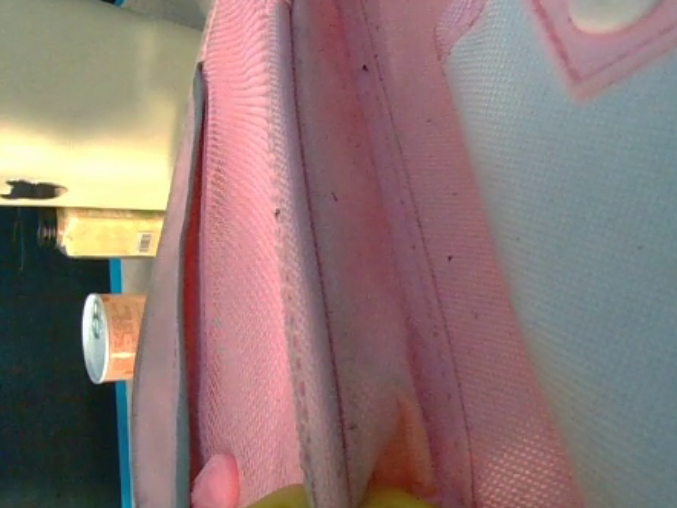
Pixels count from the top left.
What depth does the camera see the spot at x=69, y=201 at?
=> roughly 44.0 cm
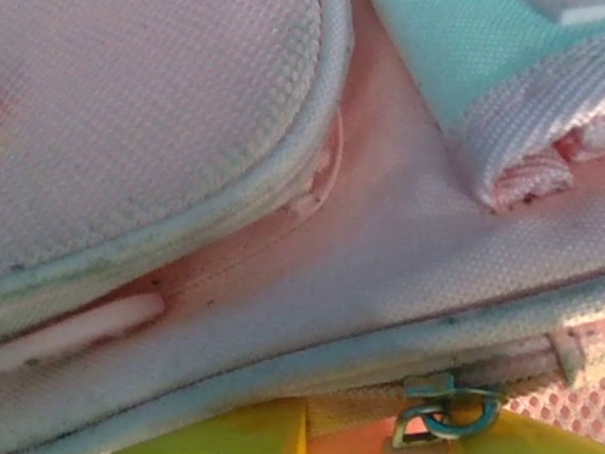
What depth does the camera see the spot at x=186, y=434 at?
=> roughly 7.7 cm
